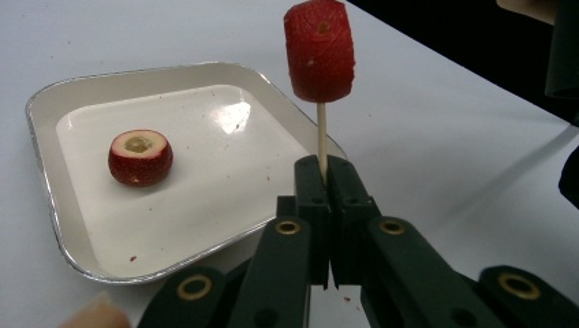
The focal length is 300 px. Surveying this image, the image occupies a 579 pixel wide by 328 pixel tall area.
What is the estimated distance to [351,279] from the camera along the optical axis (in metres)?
0.076

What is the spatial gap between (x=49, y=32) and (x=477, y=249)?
37.0cm

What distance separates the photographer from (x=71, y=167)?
158 millimetres

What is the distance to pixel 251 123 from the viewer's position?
21.7 cm

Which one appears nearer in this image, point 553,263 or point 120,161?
point 120,161

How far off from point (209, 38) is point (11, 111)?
18.5 centimetres

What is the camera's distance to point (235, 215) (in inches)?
6.23

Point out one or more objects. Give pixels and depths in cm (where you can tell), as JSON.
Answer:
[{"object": "white foil-rimmed tray", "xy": [43, 160], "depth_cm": 13.9}, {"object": "thin wooden skewer", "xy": [321, 133]}]

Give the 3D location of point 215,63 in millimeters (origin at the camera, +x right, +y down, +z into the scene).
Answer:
(-60, -81, 237)

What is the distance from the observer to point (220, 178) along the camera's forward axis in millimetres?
174

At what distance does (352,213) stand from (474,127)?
0.278 metres

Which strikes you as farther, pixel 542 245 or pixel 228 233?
pixel 542 245

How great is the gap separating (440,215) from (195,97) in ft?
0.632

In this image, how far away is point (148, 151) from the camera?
151mm

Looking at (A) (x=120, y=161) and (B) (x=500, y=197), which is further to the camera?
(B) (x=500, y=197)

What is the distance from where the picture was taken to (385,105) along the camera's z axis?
0.938 feet

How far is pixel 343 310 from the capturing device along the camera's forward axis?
136 mm

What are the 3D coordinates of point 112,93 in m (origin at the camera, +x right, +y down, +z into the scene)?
(-0.121, -0.048, 0.200)
